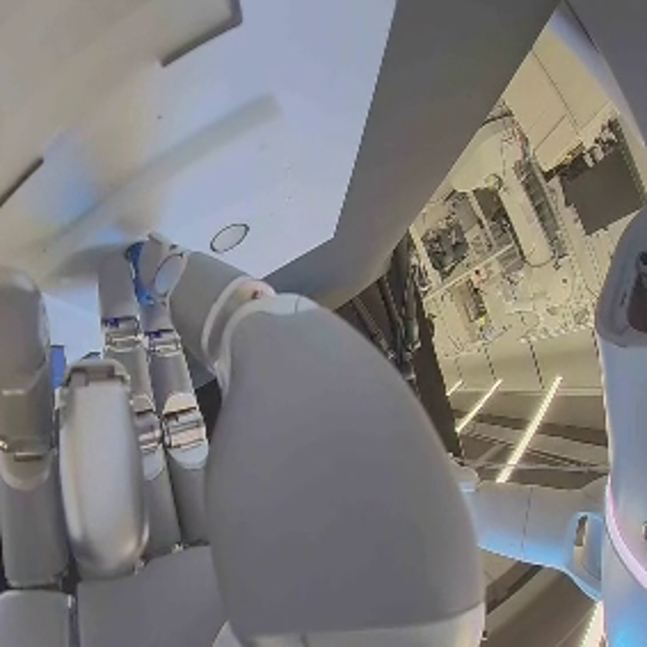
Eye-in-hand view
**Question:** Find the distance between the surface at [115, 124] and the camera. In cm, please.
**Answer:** 6.6 cm

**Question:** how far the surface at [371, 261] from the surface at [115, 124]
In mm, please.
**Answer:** 434 mm

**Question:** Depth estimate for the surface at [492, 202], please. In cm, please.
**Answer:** 313.0 cm

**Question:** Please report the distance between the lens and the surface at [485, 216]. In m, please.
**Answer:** 3.197 m

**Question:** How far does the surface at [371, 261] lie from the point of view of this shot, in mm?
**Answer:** 480 mm

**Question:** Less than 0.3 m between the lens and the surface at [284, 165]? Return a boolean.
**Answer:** True

